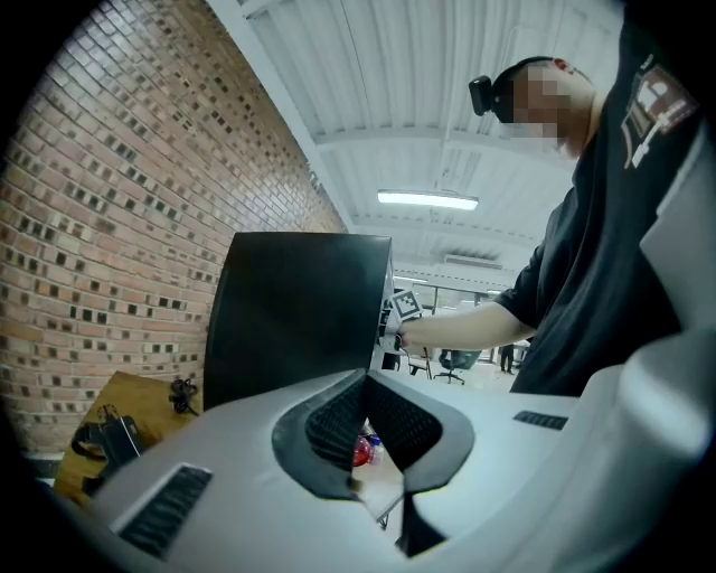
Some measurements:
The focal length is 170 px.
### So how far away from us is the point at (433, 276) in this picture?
410 cm

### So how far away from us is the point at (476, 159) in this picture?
151 cm

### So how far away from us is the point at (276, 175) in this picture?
137 cm

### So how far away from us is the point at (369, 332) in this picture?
26 cm

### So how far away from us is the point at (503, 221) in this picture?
232 cm

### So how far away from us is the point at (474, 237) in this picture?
280 cm

